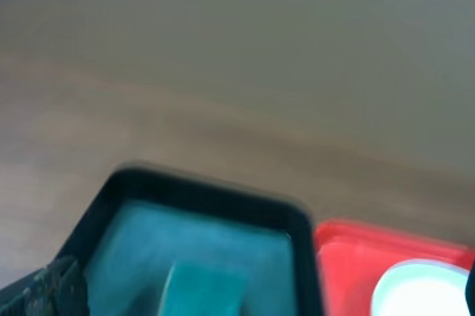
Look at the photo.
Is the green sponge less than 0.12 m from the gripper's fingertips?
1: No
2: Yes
1
